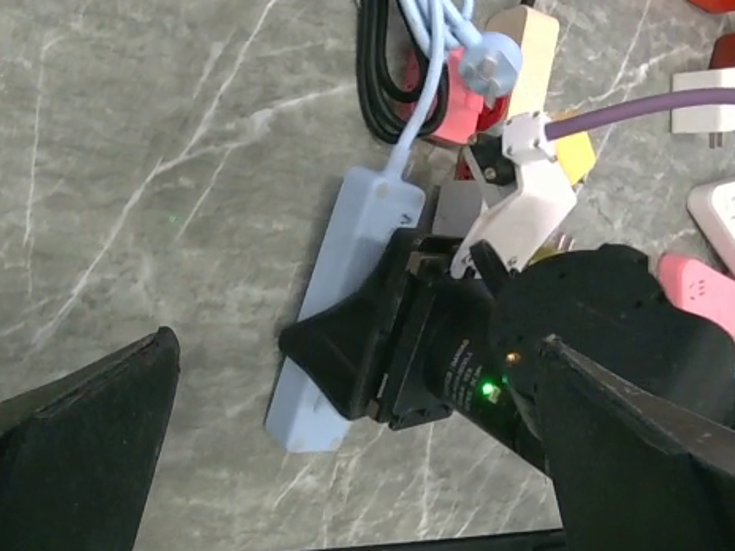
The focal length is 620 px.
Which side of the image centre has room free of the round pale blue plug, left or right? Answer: left
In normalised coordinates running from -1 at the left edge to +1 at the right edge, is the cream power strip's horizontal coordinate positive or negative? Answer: positive
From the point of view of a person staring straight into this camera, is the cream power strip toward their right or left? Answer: left
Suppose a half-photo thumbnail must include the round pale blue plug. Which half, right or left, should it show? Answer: right
